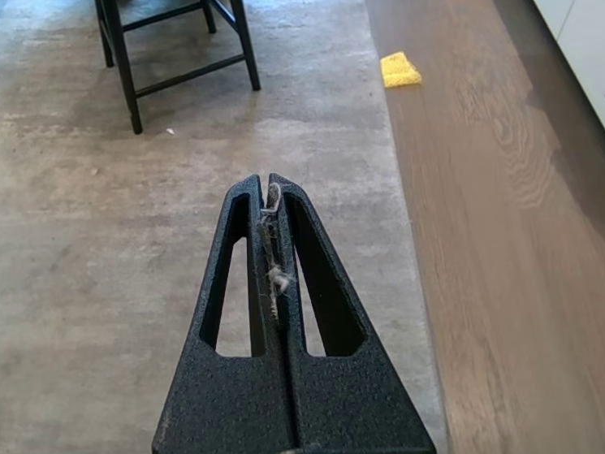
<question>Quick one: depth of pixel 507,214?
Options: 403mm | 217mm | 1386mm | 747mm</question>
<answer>1386mm</answer>
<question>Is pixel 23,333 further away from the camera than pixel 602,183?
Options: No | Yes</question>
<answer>No</answer>
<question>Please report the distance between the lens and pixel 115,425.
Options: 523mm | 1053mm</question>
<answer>1053mm</answer>
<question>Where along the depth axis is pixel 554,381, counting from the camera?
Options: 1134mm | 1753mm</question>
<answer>1134mm</answer>
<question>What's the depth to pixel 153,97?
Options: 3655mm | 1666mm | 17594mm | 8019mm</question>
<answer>1666mm</answer>
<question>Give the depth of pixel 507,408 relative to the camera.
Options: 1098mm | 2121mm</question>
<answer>1098mm</answer>
